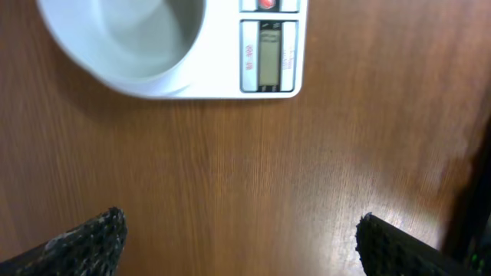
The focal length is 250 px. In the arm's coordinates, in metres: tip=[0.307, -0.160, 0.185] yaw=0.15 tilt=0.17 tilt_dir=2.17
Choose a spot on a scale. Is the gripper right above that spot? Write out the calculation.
Scale: at (242, 61)
Where the gripper would land: (258, 116)
Gap right in the picture: about -0.015 m
Gap up in the picture: about 0.060 m
Picture right, in the arm's axes = (cos(yaw), sin(yaw)) = (cos(0.15), sin(0.15)) = (0.989, 0.149)
Picture up, in the arm's axes = (-sin(yaw), cos(yaw)) = (-0.149, 0.989)
Move = gap right * picture right + gap up * picture up = -0.015 * (0.989, 0.149) + 0.060 * (-0.149, 0.989) = (-0.024, 0.057) m
Goal = tip + move = (0.307, -0.160) + (-0.024, 0.057) = (0.283, -0.103) m
Distance to move = sqrt((-0.024)^2 + 0.057^2) = 0.062 m
Lined up (within 0.02 m)? 0.062 >= 0.02, so no
